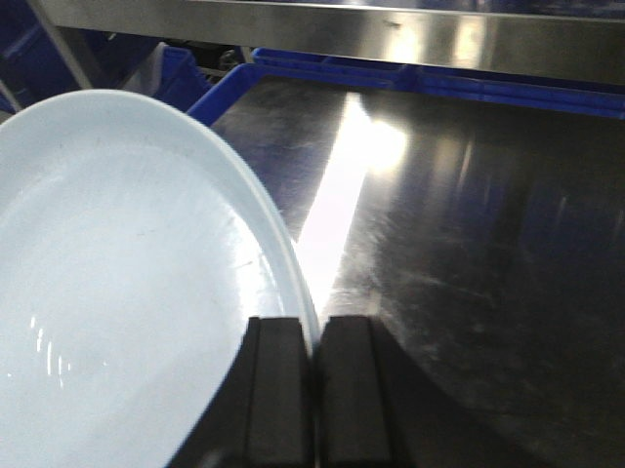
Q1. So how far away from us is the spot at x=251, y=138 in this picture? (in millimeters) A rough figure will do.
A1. approx. 548mm

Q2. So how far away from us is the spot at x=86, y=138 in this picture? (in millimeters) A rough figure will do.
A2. approx. 182mm

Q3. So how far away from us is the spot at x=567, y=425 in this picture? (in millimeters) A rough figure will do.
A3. approx. 286mm

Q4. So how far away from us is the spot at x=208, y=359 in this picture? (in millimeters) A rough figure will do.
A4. approx. 152mm

